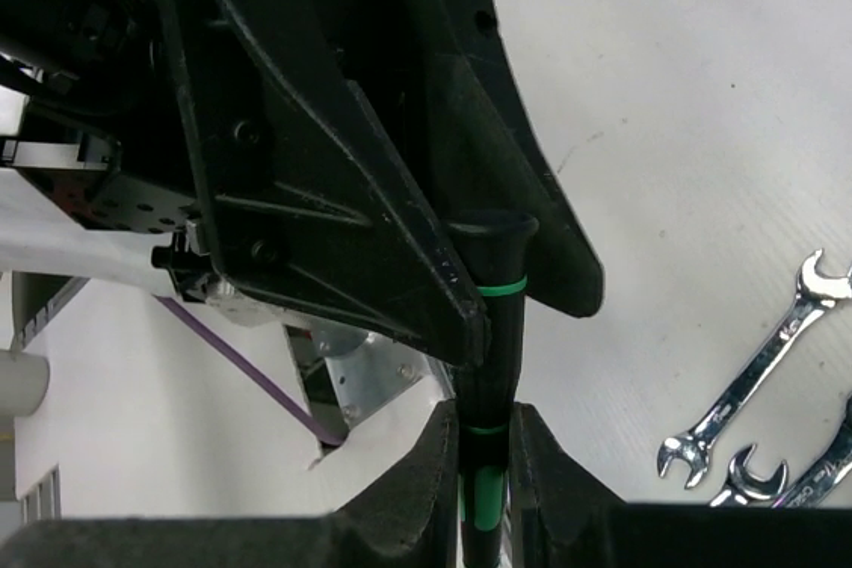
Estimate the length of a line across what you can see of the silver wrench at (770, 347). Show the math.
Physical size ≈ 12.8 cm
Edge pixels: (679, 458), (829, 278)
Size in the image = √((829 - 679)² + (458 - 278)²) = 234 px
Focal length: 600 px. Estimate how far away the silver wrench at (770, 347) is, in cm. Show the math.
Depth = focal length × physical size / size in the image = 600 × 12.8 / 234 = 32.8 cm
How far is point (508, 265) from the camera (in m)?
0.119
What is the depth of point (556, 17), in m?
0.467
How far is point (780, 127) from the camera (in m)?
0.356
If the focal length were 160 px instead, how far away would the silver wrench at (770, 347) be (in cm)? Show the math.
Depth = focal length × physical size / size in the image = 160 × 12.8 / 234 = 8.8 cm
